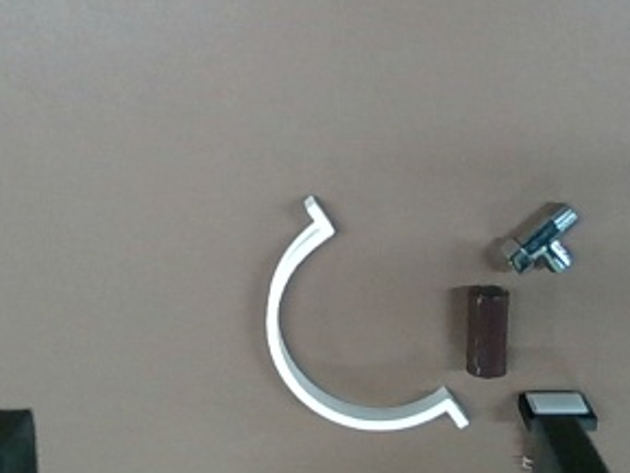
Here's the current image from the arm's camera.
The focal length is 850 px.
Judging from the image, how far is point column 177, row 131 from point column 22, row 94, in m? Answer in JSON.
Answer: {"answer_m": 0.111}
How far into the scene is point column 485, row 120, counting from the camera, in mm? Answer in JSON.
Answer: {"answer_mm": 599}
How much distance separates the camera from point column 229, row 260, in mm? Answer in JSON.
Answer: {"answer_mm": 619}
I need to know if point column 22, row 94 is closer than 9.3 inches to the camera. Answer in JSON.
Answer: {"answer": false}
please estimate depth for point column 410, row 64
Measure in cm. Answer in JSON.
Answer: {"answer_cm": 58.9}
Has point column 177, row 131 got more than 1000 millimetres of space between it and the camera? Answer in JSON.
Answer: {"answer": false}
